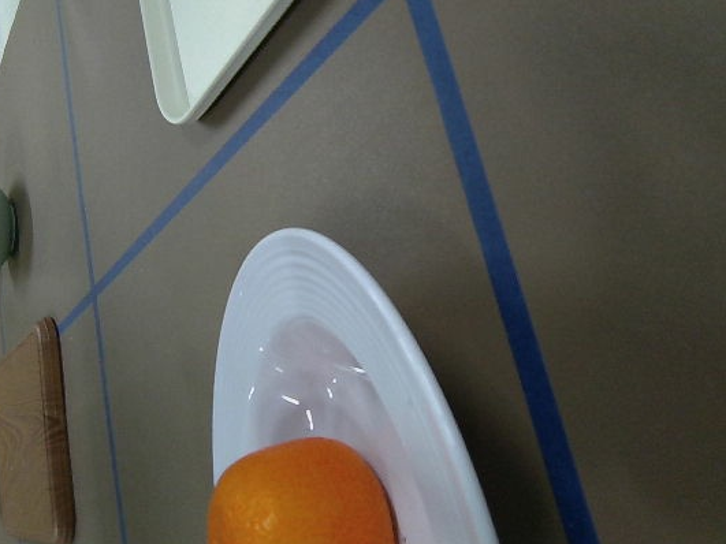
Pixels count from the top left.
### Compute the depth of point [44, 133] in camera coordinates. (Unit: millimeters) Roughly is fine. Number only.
632

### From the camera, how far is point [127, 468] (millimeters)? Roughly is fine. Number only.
470

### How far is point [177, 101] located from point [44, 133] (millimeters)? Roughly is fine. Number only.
351

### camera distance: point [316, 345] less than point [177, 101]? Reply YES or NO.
YES

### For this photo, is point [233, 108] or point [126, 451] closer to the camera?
point [233, 108]

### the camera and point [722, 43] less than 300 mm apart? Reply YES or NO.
YES

